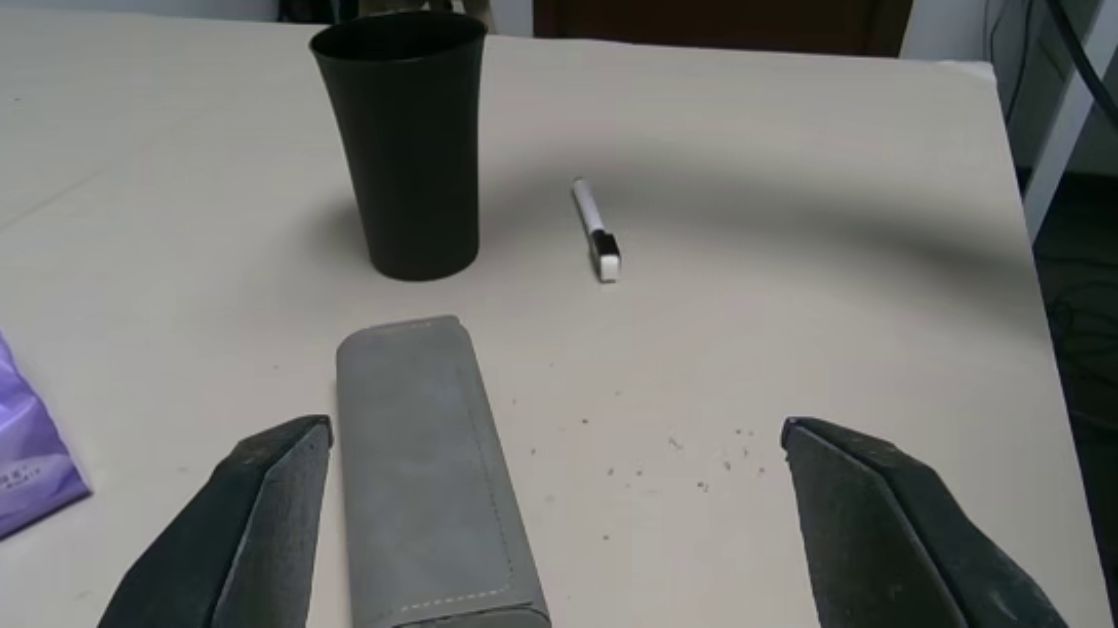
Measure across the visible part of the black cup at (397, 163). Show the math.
Actual size ≈ 12.9 cm
Opposite edges: (397, 13), (397, 278)
Size in pixels = 278 - 13 = 265 px
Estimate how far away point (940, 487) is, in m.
0.095
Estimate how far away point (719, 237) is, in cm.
43.4
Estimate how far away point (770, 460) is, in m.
0.303
